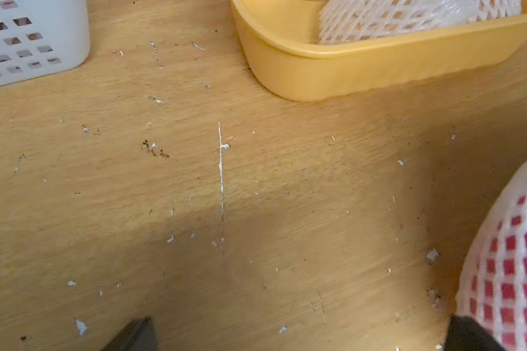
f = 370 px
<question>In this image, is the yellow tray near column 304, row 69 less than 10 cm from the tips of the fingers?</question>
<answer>No</answer>
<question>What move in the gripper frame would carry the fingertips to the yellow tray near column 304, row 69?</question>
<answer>0.7 cm to the right / 2.0 cm up / 14.4 cm forward</answer>
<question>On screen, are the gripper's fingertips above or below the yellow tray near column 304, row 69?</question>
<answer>Below</answer>
